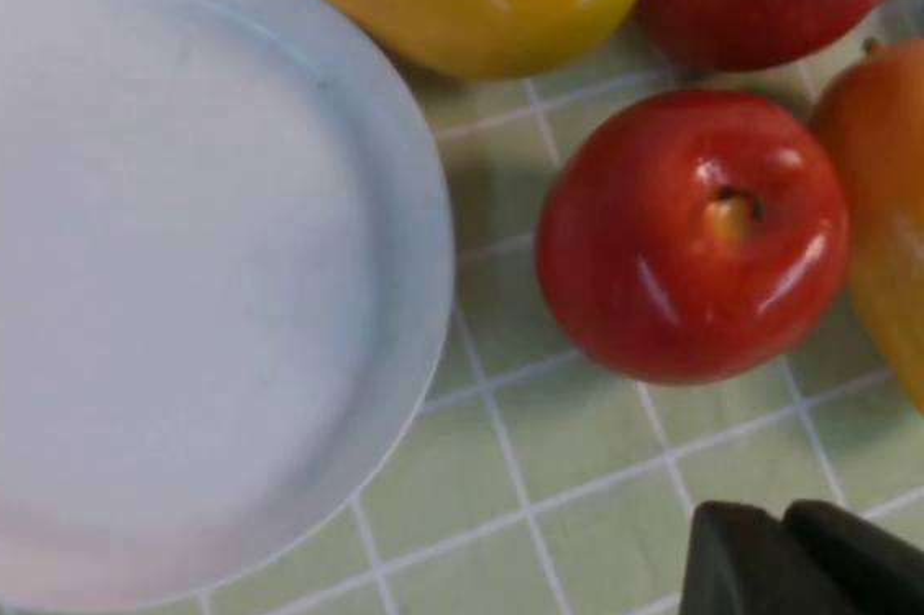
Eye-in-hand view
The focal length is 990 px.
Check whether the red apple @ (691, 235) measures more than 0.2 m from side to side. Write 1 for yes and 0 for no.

0

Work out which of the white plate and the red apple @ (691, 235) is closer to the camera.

The red apple.

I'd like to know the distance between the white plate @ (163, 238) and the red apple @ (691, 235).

0.145 m.

